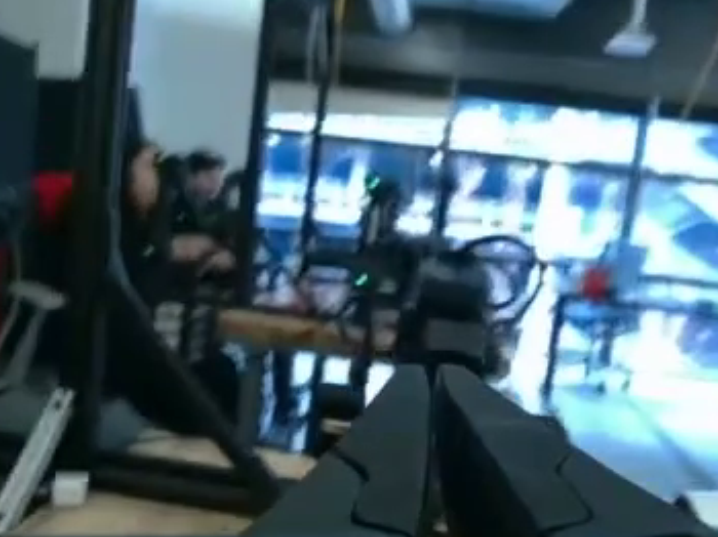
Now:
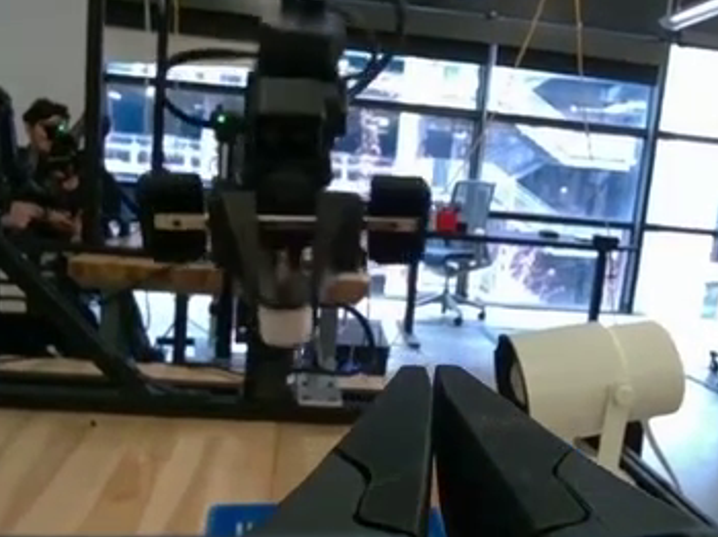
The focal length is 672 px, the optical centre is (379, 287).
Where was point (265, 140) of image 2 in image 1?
moved
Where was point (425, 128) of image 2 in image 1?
[574, 181]
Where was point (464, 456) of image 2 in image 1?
on the gripper
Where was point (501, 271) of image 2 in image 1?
[651, 338]
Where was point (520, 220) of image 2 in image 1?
[674, 284]
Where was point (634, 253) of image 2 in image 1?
out of view
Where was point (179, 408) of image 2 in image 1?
hidden
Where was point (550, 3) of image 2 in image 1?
out of view
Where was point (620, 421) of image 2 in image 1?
out of view
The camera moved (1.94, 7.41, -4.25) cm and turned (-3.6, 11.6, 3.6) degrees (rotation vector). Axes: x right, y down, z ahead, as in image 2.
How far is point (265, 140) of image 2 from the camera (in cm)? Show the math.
Match in image 1: it moved, so can't triangulate
Depth by eye ≈ 42.6 cm
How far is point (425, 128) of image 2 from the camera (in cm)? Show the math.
Match in image 1: (574, 181)
Lens distortion: small
Without the rotation = (574, 181) rotated by (3.6, -11.6, -3.6) degrees = (426, 134)
Disparity in y = 134 - 128 = 6 px, too small to triangulate
Depth by eye ≈ 438.9 cm
